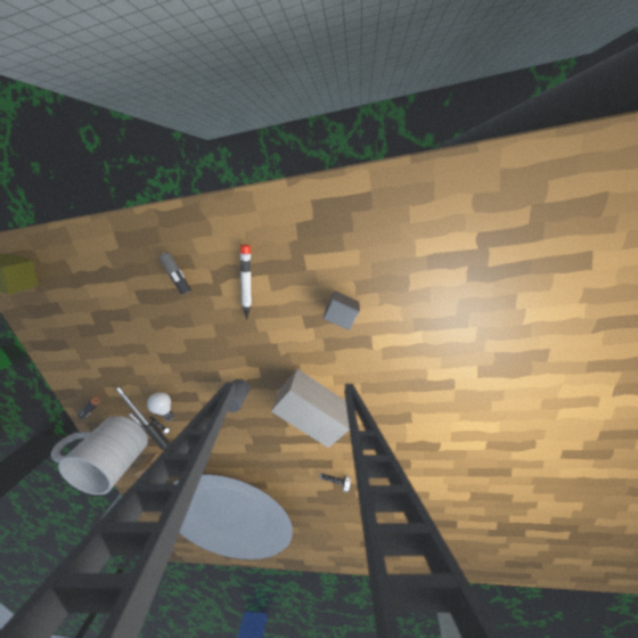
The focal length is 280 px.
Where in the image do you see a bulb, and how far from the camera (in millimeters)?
(161, 406), 420 millimeters

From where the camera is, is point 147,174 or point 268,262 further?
point 147,174

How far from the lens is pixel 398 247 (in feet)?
1.011

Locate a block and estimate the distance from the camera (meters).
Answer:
[342,310], 0.312 meters

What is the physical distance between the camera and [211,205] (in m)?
0.315

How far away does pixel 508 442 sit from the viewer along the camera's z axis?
39.9 centimetres

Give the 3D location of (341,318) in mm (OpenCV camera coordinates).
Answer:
(25, -1, 316)

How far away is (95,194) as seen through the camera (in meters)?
1.218

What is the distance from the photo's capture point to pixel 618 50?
84.0 centimetres

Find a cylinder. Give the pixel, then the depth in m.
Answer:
(239,394), 0.386 m

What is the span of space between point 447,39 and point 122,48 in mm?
622

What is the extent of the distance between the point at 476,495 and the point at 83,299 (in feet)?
2.140

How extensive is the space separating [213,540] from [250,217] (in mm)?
646

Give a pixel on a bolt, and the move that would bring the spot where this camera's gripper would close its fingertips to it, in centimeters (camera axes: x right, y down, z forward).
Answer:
(338,480), offset (4.4, 23.1, 33.9)

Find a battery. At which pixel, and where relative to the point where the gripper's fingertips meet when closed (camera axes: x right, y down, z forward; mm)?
(174, 272), offset (-161, -84, 222)

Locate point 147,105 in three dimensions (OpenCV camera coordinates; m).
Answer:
(-0.404, -0.503, 0.669)

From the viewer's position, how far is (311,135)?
3.369ft

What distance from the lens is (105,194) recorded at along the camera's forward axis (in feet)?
3.978

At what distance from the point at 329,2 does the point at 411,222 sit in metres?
0.396

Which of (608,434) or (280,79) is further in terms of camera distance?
(280,79)

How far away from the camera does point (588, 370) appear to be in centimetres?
34.0

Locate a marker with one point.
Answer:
[245, 278]

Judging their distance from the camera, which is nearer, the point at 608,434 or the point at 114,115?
the point at 608,434
